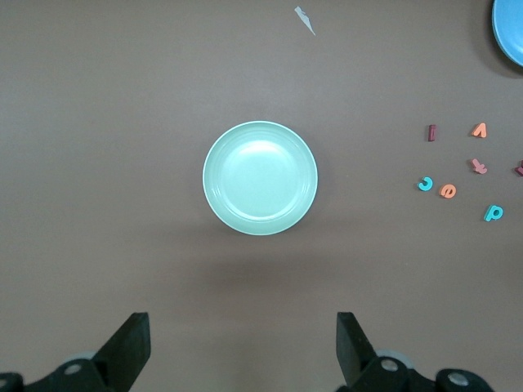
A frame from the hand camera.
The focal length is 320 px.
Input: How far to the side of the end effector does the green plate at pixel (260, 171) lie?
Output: 3 millimeters to the right
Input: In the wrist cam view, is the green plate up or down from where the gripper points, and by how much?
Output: 76 millimeters up
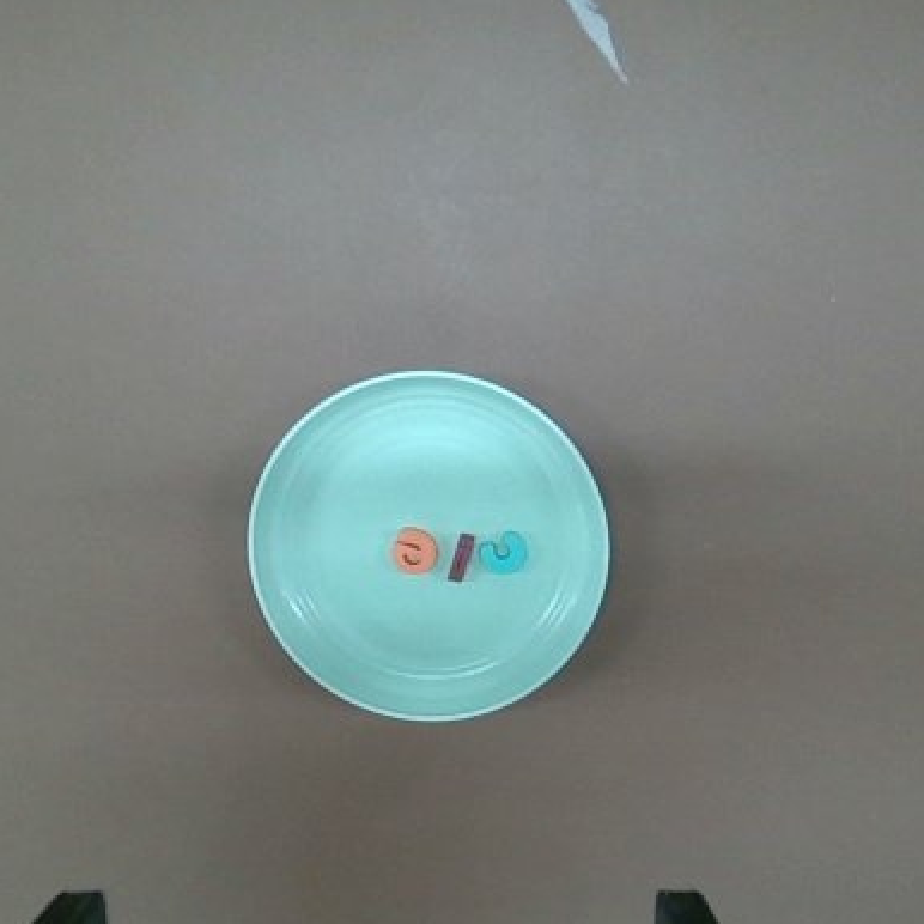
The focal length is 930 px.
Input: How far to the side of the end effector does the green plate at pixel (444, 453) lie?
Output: 10 millimeters to the right
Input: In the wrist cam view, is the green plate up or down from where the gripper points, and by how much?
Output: 90 millimeters up
